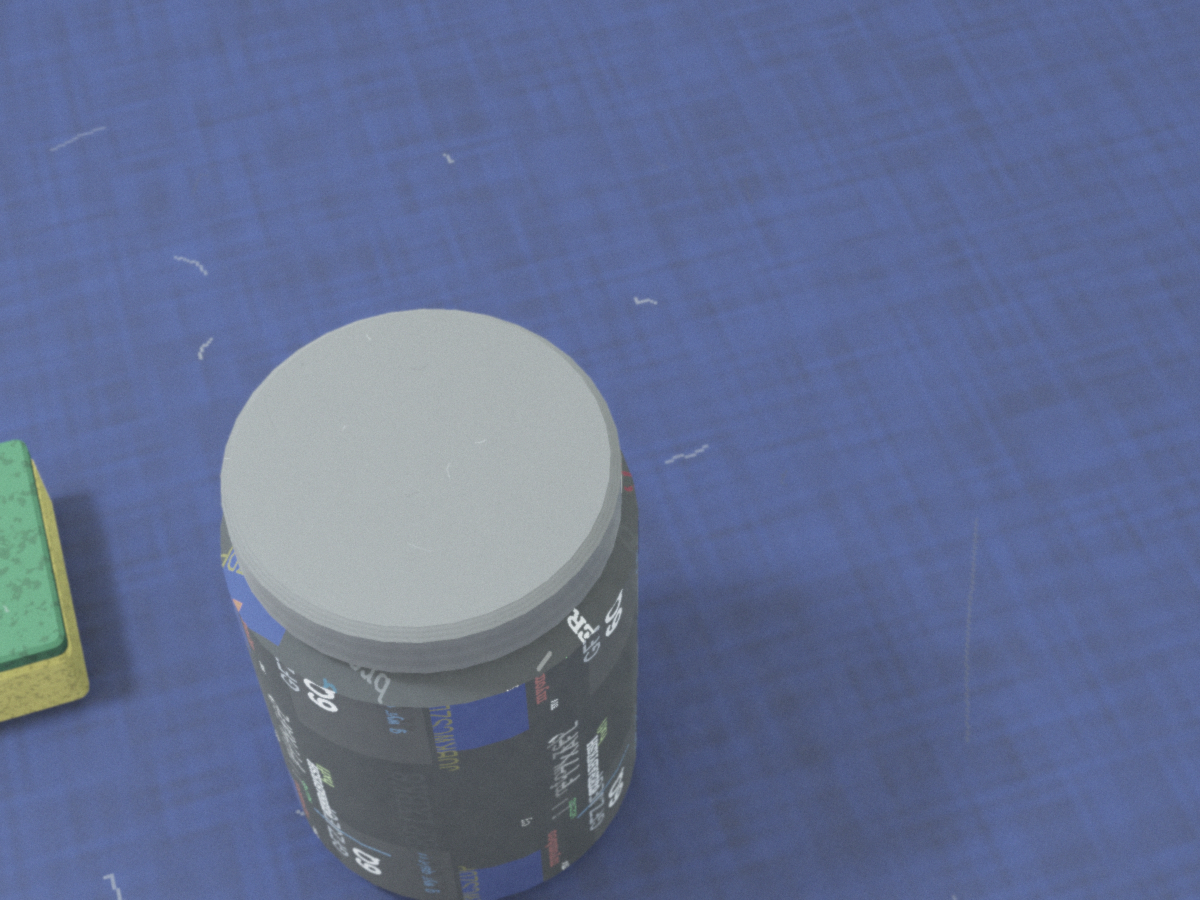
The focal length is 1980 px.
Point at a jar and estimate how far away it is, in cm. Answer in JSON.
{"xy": [439, 598], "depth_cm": 33.9}
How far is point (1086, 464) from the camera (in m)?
0.495
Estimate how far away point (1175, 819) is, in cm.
44.1
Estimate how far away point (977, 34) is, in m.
0.581
